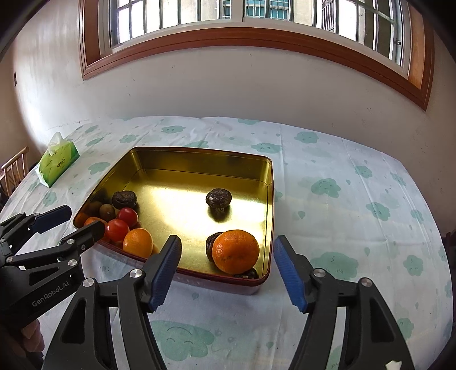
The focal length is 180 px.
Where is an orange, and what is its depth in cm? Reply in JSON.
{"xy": [235, 249], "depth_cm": 14.1}
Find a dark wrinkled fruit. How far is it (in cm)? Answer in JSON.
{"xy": [125, 198], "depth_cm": 21.8}
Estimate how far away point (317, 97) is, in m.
0.45
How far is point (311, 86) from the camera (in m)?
0.43
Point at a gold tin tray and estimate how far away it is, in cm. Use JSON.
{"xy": [171, 180], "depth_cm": 28.1}
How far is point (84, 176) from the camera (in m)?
0.30
